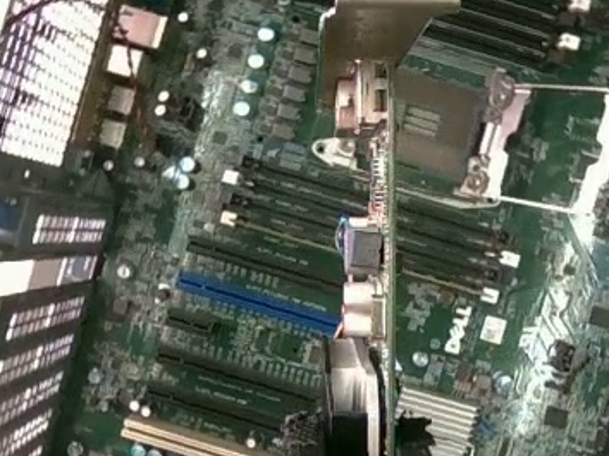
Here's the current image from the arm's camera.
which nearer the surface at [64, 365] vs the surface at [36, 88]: The surface at [36, 88]
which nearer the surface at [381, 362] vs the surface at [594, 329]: The surface at [381, 362]
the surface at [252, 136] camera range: 363 millimetres
